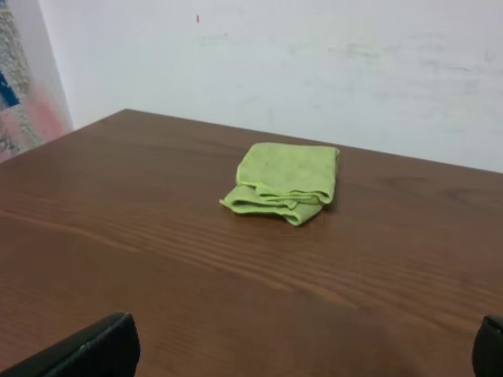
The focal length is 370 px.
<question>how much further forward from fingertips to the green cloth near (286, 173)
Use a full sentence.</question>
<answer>The forward distance from the fingertips along the approach axis to the green cloth is 0.350 meters.</answer>
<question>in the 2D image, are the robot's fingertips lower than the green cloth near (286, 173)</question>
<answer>Yes.</answer>
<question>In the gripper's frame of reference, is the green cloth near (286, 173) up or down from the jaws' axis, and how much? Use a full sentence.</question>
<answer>The up/down offset of the green cloth near (286, 173) from the tool axis, in the gripper's frame, is 0.092 meters down.</answer>
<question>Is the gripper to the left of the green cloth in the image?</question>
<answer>no</answer>
